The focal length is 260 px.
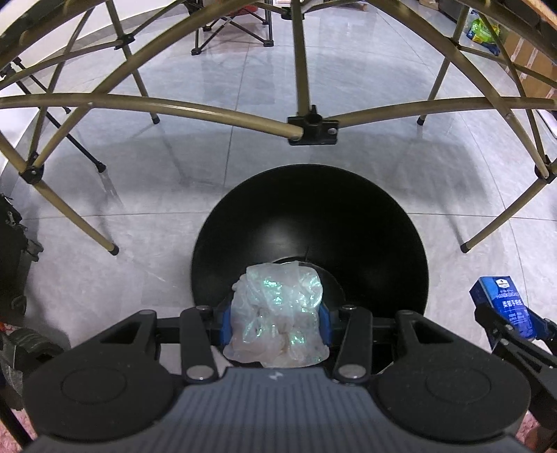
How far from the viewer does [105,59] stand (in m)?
0.993

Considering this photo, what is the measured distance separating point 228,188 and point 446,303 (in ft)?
1.802

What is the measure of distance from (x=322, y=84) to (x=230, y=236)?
2.351 ft

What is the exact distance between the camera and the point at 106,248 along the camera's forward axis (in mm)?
484

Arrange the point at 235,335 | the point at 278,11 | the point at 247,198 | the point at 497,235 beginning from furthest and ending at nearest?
1. the point at 497,235
2. the point at 278,11
3. the point at 247,198
4. the point at 235,335

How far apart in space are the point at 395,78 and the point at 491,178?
1.686 ft

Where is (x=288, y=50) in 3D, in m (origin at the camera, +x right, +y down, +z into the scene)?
(0.046, -0.740, 0.863)

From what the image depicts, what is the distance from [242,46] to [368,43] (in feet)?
1.923

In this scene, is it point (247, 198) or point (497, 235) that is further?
point (497, 235)

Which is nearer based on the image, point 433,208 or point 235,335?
point 235,335

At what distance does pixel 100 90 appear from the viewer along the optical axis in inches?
6.57

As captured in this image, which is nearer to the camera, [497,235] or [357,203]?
[357,203]

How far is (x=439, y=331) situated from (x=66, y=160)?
1024 millimetres

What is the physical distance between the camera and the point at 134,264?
0.505 meters

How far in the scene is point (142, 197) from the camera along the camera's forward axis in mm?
577

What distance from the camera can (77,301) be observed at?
1.526ft

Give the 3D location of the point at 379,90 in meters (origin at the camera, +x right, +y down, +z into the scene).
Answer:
(0.352, -0.492, 0.747)

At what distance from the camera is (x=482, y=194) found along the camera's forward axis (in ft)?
1.883

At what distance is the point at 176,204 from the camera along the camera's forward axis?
56.5cm

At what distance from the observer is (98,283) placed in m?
0.486

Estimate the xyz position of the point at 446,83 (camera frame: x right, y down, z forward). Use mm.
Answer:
(738, -655, 816)

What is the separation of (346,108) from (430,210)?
38.8cm

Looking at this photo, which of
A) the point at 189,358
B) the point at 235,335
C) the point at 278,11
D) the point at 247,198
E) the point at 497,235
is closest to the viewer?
the point at 189,358
